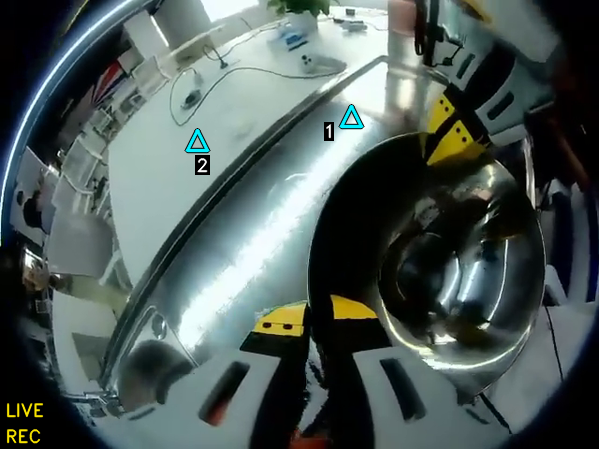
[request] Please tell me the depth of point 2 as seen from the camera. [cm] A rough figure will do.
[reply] 39
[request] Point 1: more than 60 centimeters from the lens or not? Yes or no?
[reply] no
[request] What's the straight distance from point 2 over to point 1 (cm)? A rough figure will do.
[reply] 35
